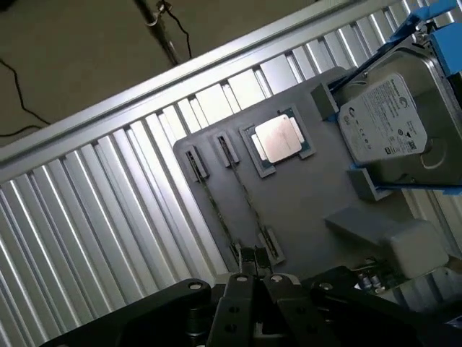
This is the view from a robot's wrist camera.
Operator: Compared with the left side of the image, does the right side show less or more of the flat grey plastic holder tray seen at (317, 196)?
1: less
2: more
Robot: 2
Operator: To put the silver boxy hard drive on the opposite side of the ram in the camera's view, should it be moved left or right?
1: left
2: right
Robot: 1
Operator: Using only one horizontal arrow key, which one, left or right, walks a crosshair from the square silver-lidded processor chip seen at (278, 139) onto the silver boxy hard drive?
1: left
2: right
Robot: 2
Operator: Calling sorted(objects, key=lambda o: o.y) on pixel coordinates with y pointing down, which is last, the ram or the square silver-lidded processor chip seen at (278, 139)?
1: the ram
2: the square silver-lidded processor chip
Robot: 1
